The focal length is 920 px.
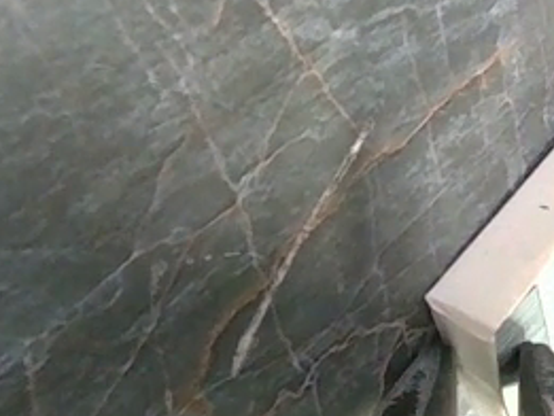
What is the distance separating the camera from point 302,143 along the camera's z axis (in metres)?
0.108

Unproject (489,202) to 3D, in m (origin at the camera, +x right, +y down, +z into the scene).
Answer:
(0.033, -0.001, 0.142)

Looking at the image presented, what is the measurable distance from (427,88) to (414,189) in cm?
1.5

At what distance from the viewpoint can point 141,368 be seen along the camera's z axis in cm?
10.3

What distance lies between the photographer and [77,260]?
92 mm

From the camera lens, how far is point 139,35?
0.088 metres

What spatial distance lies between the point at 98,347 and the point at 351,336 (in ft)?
0.135

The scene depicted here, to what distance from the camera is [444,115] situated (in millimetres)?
125

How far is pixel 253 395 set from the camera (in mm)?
118

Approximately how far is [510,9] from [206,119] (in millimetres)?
52

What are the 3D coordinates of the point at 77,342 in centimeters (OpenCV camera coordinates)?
(-1.9, 1.3, 9.6)

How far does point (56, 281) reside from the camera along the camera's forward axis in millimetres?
92

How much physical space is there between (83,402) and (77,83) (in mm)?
34

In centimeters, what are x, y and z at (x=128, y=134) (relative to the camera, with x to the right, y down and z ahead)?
(-1.3, -0.7, 9.1)

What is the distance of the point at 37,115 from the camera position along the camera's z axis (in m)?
0.084

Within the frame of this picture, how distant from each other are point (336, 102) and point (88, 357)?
0.128 ft

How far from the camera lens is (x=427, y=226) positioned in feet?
0.433

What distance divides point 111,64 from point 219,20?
0.012 meters
